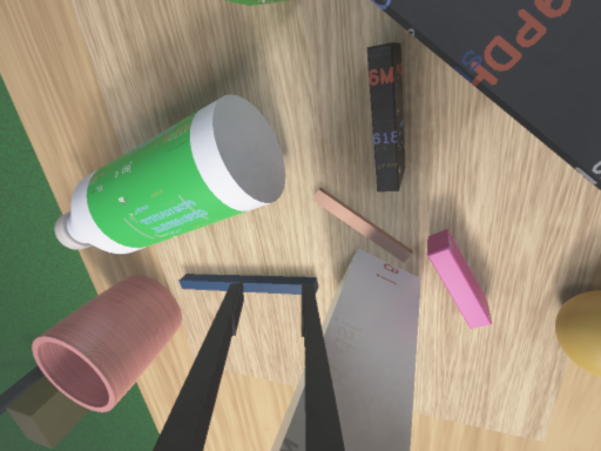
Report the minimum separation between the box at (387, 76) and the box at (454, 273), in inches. 1.7
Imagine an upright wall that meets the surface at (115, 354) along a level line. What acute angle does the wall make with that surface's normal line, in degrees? 90
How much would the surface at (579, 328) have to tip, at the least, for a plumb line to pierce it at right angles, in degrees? 64
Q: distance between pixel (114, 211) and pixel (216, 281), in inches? 3.8
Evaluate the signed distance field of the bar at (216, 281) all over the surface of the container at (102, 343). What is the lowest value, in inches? 1.1
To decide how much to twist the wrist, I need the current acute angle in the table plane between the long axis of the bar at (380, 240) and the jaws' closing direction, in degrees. 28
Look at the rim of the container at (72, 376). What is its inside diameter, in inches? 2.6
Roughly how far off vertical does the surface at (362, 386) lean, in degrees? 0
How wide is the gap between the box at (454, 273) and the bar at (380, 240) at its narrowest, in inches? 0.5
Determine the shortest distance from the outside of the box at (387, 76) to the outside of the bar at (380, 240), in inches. 1.3
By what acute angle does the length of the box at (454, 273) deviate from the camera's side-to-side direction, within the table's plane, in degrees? 55
